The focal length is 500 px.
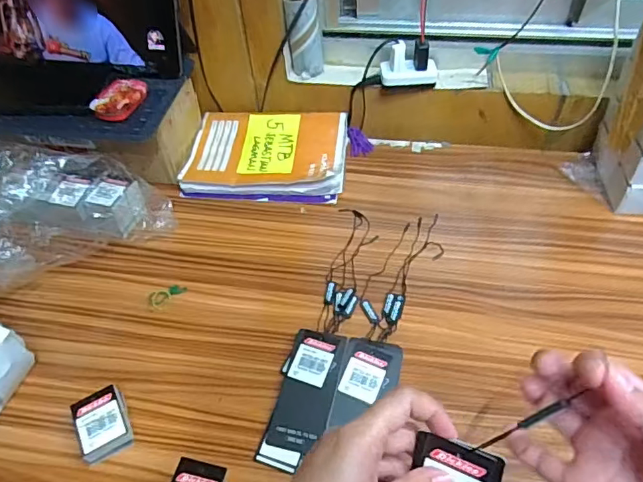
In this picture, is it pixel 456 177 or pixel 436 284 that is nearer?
pixel 436 284

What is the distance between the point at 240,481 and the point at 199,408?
0.264 ft

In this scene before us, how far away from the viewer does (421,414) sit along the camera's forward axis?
27.7 centimetres

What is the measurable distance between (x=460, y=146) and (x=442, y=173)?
0.065 metres

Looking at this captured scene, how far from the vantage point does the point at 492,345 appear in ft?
1.568

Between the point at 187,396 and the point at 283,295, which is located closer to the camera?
the point at 187,396

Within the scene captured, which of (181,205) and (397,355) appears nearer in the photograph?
(397,355)

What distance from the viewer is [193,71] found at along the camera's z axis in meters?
0.666

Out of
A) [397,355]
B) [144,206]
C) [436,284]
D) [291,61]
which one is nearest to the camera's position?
[397,355]

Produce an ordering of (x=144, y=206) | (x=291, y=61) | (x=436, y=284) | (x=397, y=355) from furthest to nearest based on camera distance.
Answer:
1. (x=291, y=61)
2. (x=144, y=206)
3. (x=436, y=284)
4. (x=397, y=355)

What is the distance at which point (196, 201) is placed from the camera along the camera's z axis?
24.48 inches

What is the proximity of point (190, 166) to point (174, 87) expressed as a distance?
10.1 centimetres

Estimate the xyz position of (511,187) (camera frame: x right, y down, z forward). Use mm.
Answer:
(237, -66, 618)

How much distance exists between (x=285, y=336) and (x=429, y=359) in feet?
0.470

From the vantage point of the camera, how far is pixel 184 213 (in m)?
0.613

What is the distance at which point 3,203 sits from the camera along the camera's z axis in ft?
1.815

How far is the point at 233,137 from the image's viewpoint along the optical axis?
0.683 m

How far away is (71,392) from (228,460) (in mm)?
175

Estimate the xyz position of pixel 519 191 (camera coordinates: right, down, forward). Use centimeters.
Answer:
(24.6, -6.1, 61.4)

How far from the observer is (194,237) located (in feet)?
1.971

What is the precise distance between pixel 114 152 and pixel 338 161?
0.281 m

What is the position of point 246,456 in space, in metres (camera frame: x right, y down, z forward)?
(-0.063, 0.182, 0.425)

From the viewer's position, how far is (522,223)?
1.904ft
